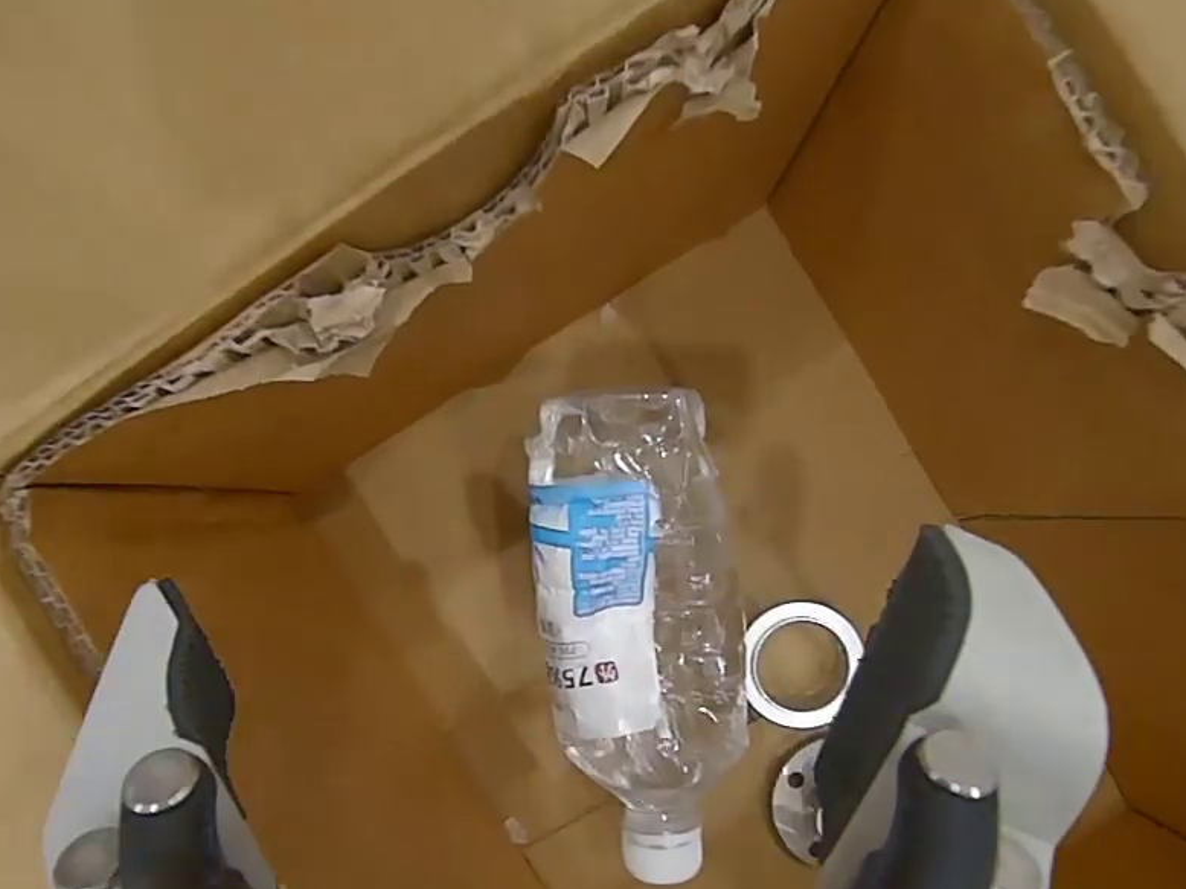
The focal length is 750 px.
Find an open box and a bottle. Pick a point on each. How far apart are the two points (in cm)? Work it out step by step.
Open box: pixel (383, 80), depth ≈ 13.1 cm
Bottle: pixel (625, 644), depth ≈ 24.8 cm
Offset across the image ≈ 13.5 cm
Depth offset = 24.8 - 13.1 = 11.7 cm
Total distance = √(offset across the image² + depth offset²) = √(13.5² + 11.7²) = 17.9 cm
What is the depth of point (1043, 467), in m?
0.219
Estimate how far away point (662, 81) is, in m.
0.147
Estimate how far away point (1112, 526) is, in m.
0.204
